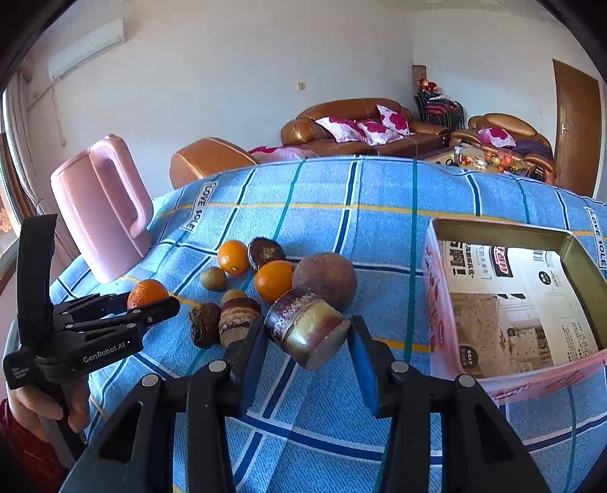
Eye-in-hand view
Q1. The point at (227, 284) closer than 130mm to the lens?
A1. No.

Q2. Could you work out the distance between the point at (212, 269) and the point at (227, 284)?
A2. I'd say 23mm.

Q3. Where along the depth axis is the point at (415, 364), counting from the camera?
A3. Roughly 135mm from the viewpoint.

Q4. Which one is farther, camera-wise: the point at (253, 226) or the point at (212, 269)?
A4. My answer is the point at (253, 226).

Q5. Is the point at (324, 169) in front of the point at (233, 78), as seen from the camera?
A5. Yes.

